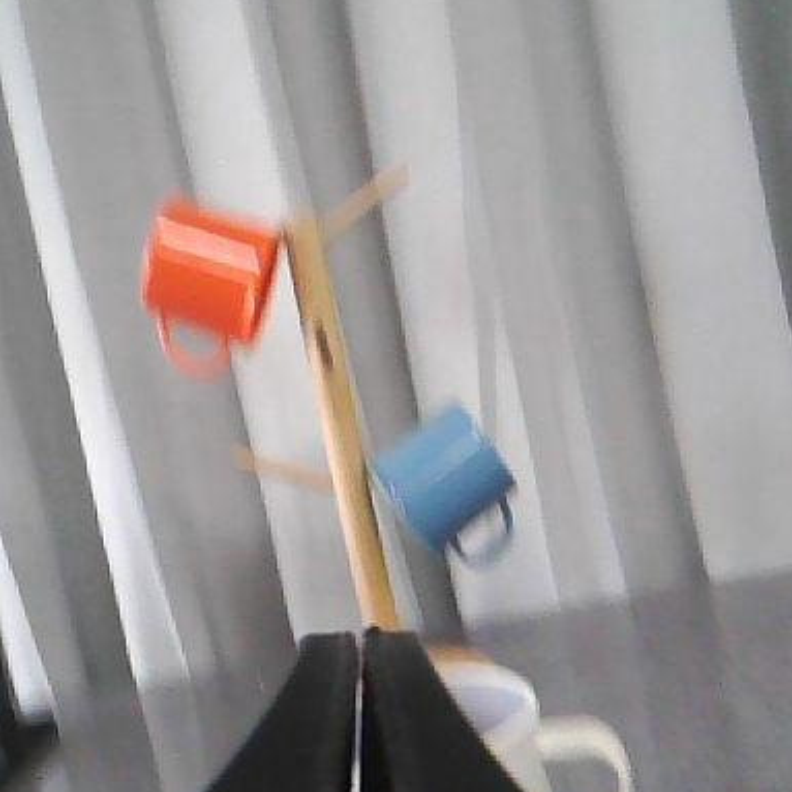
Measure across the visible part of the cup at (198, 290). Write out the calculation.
Real span ≈ 7.3 cm
Endpoints: (144, 272), (264, 312)
Apparent span = √((264 − 144)² + (312 − 272)²) = 126 px
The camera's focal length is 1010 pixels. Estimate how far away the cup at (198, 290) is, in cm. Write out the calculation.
Distance = focal length × real span ÷ apparent span = 1010 × 7.3 ÷ 126 = 58.5 cm
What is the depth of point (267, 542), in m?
0.840
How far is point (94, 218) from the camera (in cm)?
77.6
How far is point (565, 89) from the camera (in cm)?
71.1
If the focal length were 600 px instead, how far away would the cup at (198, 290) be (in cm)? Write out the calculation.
Distance = focal length × real span ÷ apparent span = 600 × 7.3 ÷ 126 = 34.8 cm
